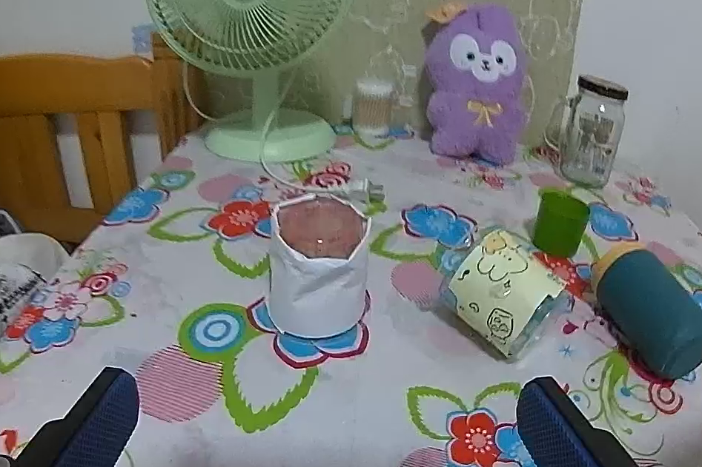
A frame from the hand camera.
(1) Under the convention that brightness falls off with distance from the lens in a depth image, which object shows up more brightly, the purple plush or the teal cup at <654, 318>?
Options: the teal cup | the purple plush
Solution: the teal cup
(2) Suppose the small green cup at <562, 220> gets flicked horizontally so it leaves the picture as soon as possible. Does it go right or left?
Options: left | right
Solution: right
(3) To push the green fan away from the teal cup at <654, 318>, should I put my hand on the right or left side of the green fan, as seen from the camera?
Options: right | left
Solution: right
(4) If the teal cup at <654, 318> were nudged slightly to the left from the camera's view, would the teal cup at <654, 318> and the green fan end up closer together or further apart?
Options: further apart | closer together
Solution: closer together
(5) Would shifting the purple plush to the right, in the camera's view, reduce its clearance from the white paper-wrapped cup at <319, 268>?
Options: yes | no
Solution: no
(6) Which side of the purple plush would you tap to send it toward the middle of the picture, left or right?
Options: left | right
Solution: right
